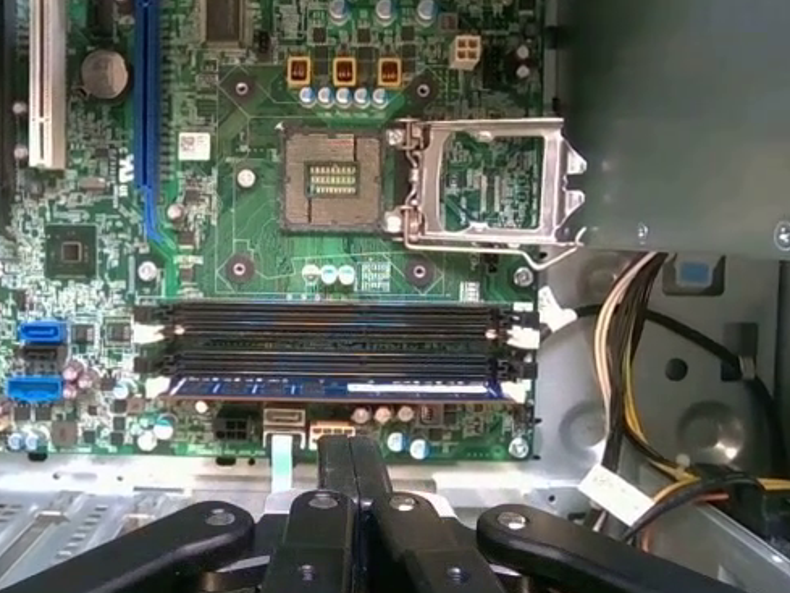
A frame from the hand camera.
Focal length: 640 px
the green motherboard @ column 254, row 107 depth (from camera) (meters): 0.268
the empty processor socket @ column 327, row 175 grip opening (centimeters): 4.0
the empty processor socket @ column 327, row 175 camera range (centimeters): 26.7
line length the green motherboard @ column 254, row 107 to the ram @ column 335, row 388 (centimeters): 12.0
